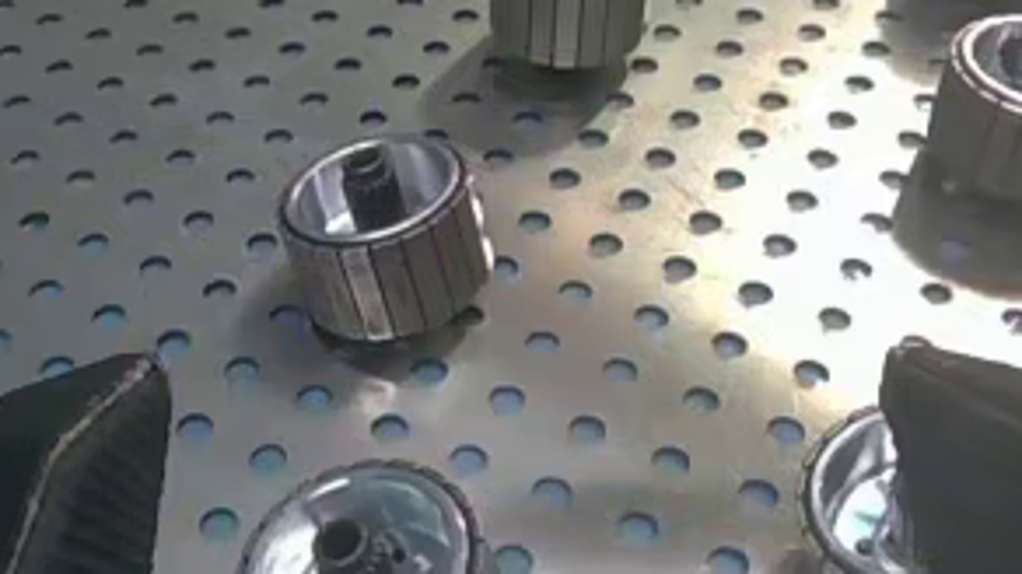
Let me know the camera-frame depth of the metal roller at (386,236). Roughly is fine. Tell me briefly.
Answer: Around 23 cm.
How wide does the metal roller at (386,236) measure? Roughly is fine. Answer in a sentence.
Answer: It measures about 3 cm.
